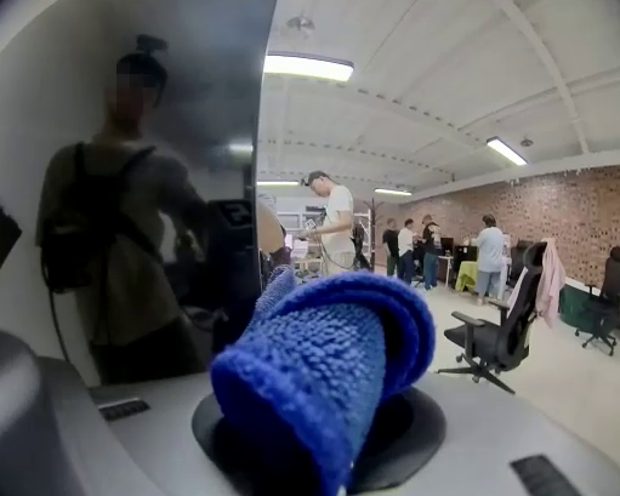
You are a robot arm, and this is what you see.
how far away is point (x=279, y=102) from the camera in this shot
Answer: 2.03 m.
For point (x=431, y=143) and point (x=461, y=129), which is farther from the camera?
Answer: Point (x=431, y=143).
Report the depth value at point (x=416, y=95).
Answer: 1.64 m.
